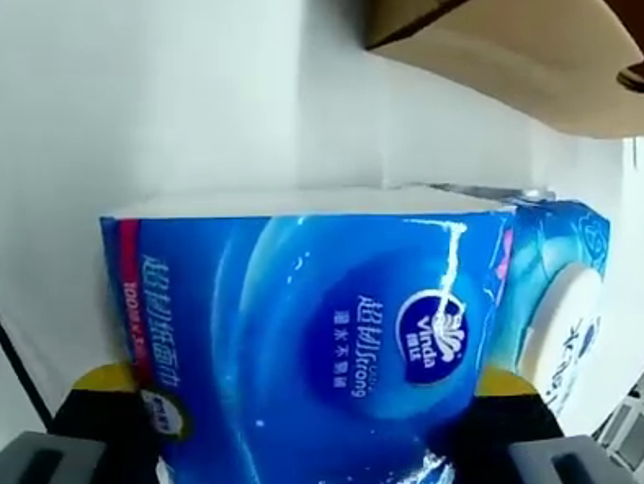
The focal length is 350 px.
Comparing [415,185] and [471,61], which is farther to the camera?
[415,185]

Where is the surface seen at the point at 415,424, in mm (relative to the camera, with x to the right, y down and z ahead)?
(23, 44, 72)

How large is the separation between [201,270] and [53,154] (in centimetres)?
8.7

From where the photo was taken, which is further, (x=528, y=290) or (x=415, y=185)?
(x=415, y=185)

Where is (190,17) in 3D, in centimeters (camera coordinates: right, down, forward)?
(-4.6, -8.1, 9.8)

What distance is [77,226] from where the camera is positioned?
100 mm

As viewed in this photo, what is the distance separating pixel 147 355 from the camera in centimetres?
6.6

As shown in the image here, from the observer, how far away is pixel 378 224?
0.063 meters

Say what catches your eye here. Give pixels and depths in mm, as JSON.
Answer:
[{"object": "blue tissue pack", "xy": [316, 354], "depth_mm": 65}]

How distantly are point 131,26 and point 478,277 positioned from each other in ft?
0.436

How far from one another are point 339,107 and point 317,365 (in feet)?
0.321

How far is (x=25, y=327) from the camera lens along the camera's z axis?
0.321ft

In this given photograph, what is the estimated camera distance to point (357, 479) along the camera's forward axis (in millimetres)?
74

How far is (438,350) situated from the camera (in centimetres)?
6.8

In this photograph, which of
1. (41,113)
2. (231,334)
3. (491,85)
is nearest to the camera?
(231,334)

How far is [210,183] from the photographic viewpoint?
11.5cm

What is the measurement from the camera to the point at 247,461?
7.1 cm
